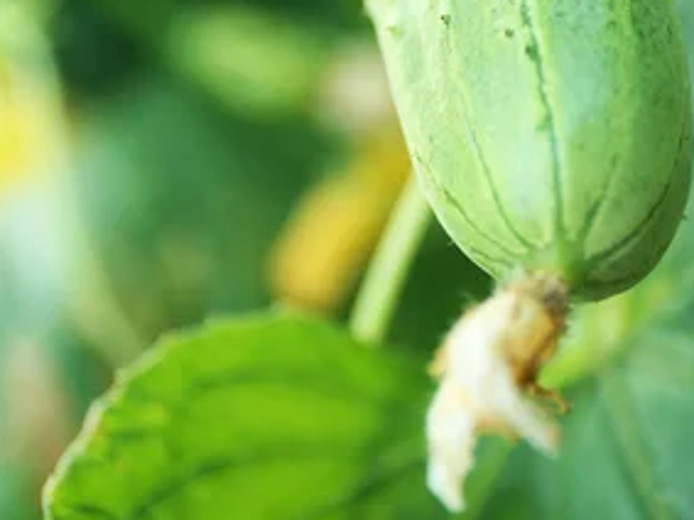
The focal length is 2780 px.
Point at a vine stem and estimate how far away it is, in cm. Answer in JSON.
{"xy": [391, 266], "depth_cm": 45.5}
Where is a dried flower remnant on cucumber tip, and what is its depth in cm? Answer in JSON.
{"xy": [496, 381], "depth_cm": 32.0}
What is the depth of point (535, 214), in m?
0.33
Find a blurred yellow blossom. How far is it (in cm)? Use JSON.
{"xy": [339, 226], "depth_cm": 53.8}
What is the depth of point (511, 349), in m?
0.32
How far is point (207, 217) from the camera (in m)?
0.58
